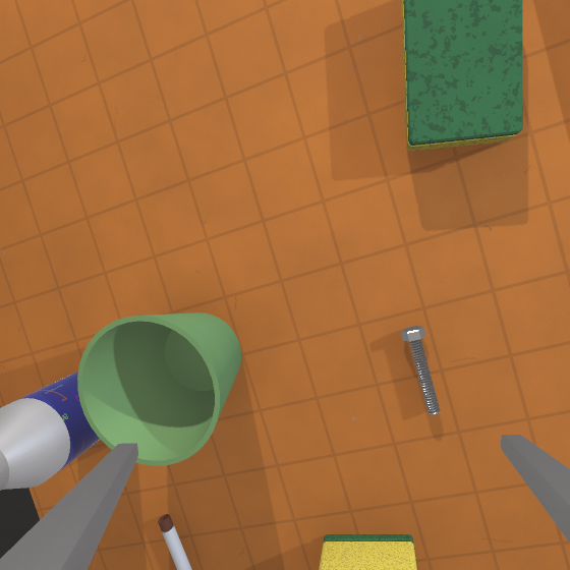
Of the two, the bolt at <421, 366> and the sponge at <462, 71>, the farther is the bolt.
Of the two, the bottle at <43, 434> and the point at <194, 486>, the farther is the point at <194, 486>.
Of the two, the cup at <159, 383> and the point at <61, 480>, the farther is the point at <61, 480>.
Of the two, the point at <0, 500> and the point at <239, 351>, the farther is the point at <0, 500>.
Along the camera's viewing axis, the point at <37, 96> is 31 centimeters out.
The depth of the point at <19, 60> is 31 centimeters.
